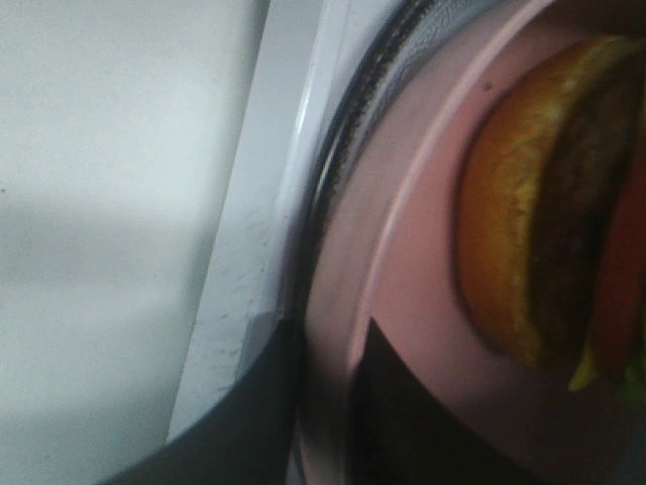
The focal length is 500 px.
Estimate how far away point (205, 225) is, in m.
0.165
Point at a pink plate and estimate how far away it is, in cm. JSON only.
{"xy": [404, 263], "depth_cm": 13.9}
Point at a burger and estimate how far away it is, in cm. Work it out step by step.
Location: (535, 223)
Edge pixels: (551, 59), (551, 369)
Apparent size = 369 - 59 = 310 px
True size ≈ 9.1 cm
Depth = focal length × true size / apparent size = 500 × 9.1 / 310 = 14.7 cm
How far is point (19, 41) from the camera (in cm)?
12.9
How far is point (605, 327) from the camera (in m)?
0.131
